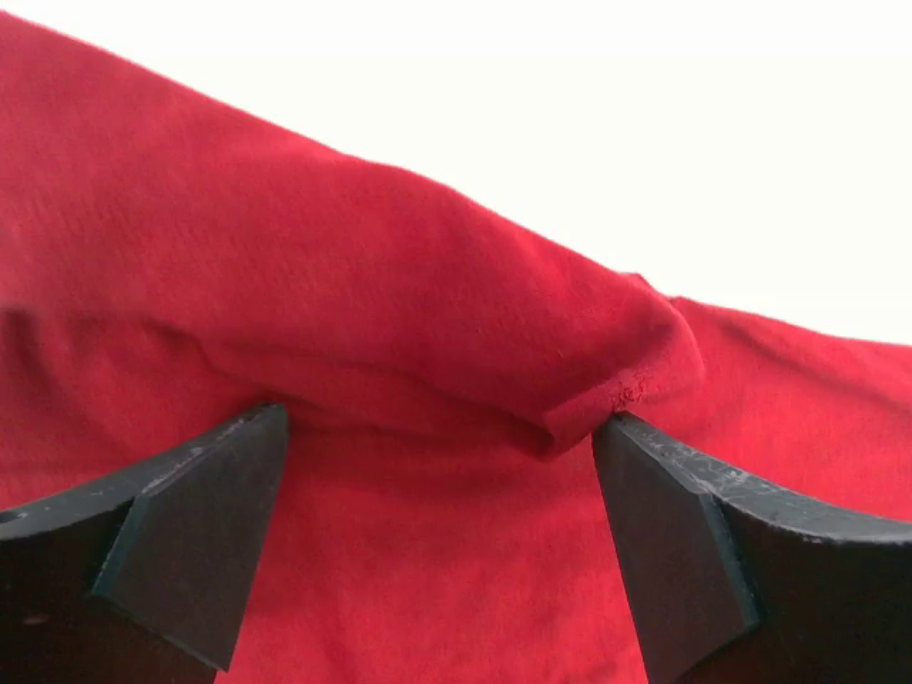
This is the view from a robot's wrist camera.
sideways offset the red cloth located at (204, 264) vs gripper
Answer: left: 1.9 inches
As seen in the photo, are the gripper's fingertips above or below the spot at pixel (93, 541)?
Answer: above
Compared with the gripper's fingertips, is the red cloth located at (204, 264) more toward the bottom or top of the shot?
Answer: top
